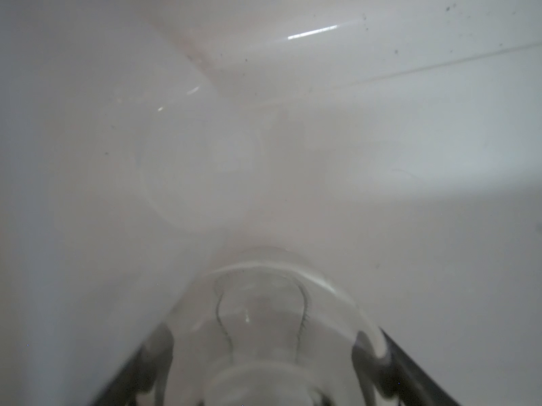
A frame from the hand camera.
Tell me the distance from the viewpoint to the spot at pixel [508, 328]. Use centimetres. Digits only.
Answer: 11.1
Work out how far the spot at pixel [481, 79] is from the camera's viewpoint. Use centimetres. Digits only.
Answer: 9.0
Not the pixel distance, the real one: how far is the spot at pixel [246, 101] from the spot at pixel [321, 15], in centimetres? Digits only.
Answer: 4.2
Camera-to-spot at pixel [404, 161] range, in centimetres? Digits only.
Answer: 9.9
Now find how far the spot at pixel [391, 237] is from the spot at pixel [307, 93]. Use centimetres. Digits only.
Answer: 7.1
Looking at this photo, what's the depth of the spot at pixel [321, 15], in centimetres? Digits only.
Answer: 8.9
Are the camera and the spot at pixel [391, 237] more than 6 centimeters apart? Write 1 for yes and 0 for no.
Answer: 1
